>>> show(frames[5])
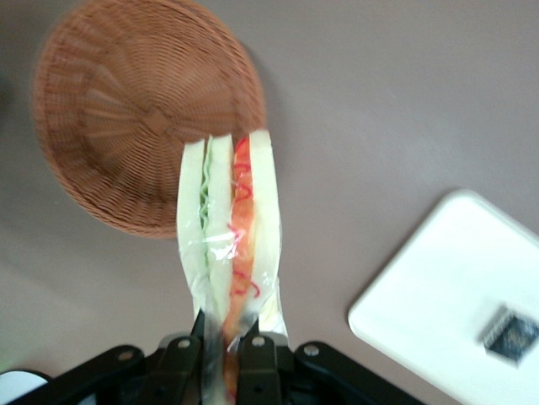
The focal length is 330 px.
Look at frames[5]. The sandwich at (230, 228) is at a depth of 5.5 inches.
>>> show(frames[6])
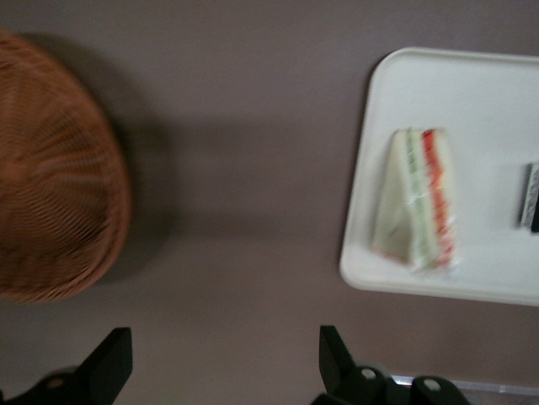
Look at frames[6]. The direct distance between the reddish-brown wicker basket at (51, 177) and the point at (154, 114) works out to 5.5 inches.
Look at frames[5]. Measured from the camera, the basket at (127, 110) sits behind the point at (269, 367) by 13.0 inches.
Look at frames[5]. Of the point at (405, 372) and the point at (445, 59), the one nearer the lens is the point at (445, 59).
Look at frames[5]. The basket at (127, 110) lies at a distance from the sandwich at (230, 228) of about 14.4 inches.
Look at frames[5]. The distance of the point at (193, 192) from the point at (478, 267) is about 18.5 inches.
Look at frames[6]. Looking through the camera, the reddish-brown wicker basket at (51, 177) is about 14.4 inches away.
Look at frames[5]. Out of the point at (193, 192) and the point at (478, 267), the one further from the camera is the point at (478, 267).
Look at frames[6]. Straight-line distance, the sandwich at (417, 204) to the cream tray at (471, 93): 4.9 inches.
